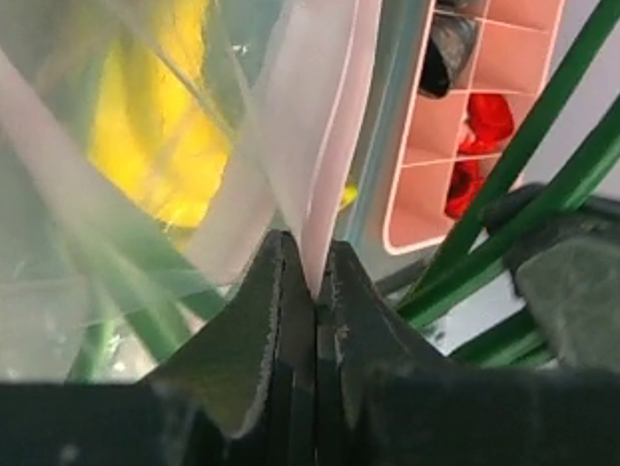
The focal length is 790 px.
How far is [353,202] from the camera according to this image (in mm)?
543

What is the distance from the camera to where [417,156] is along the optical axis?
62.1 centimetres

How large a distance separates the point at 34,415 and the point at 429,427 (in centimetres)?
1.7

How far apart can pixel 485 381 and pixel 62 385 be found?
19mm

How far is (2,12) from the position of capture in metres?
0.23

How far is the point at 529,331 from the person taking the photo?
5.25 inches

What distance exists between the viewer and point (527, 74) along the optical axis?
70.7 centimetres

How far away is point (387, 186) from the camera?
550 millimetres

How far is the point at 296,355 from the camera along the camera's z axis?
0.297ft

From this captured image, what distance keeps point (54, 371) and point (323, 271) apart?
0.12 m

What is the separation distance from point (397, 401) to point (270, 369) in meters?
0.05

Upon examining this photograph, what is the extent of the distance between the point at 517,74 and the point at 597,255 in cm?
61.7

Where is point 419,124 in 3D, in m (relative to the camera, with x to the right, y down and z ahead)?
(0.087, -0.087, 0.618)

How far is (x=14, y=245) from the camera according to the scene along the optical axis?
0.23 m

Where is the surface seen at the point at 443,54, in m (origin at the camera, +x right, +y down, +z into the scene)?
(0.096, -0.128, 0.550)

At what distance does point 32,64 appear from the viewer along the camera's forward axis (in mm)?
226

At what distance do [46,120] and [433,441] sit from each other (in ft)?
0.68

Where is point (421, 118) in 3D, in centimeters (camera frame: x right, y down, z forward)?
(8.9, -9.2, 61.6)
